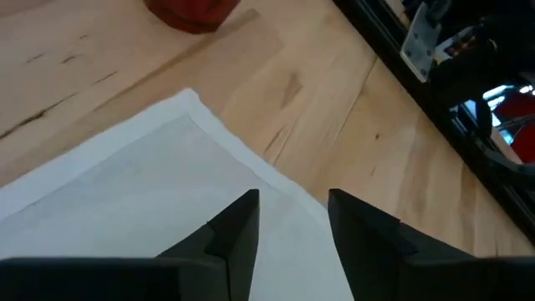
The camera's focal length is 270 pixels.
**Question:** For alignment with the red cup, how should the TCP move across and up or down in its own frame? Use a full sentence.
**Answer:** Lining up the fingers on the red cup means moving them 0.061 metres to the left and 0.080 metres up.

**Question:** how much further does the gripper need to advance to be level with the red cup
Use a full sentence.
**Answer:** Moving straight along its axis, the tool tip reaches the level of the red cup after 0.103 metres.

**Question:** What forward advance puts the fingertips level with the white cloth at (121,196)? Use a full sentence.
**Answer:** The remaining forward travel before the fingers are even with the white cloth is 0.021 metres.

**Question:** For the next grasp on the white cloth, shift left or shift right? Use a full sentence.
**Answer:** To line up with the white cloth, the gripper must shift left.

